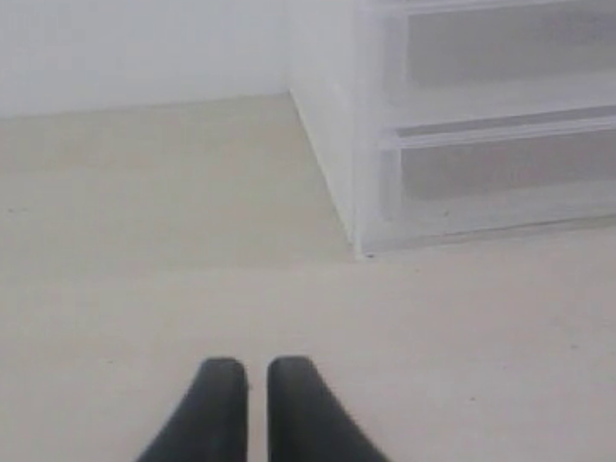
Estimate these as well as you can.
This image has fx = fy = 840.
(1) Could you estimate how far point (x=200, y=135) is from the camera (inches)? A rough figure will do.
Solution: ~25 inches
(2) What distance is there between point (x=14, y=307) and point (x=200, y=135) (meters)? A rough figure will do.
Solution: ~0.23 meters
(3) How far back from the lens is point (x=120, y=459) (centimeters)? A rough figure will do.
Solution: ~36 centimeters
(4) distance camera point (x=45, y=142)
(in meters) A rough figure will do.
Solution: ~0.63 meters
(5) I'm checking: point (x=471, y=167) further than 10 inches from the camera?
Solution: yes
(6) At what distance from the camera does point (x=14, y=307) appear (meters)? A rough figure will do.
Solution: ~0.45 meters
